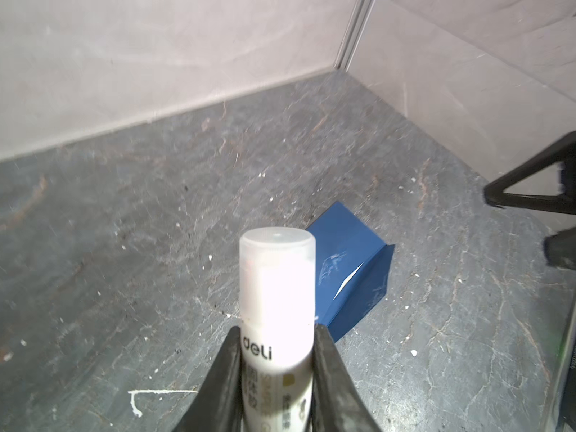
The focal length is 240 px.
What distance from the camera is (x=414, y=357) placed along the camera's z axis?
13.29 inches

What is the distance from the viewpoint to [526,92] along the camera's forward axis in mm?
523

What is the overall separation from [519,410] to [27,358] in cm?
57.7

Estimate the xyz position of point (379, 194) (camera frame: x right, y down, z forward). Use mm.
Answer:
(181, -42, 485)

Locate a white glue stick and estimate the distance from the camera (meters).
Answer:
(276,292), 0.072 meters

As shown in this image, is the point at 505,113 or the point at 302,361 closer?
the point at 302,361

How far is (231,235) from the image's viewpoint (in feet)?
1.199

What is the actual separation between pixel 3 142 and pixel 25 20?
0.568ft

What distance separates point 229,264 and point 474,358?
1.186 feet

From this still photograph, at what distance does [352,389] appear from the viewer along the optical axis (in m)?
0.071

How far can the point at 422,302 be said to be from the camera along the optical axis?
0.383 metres

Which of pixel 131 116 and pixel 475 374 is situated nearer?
pixel 475 374

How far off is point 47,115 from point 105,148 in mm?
89

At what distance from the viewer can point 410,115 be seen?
2.325ft

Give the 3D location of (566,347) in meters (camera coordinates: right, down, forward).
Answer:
(0.426, 0.187, 0.399)

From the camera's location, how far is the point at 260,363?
0.247 ft

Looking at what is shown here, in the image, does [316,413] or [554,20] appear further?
[554,20]

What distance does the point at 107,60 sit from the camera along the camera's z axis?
365 mm
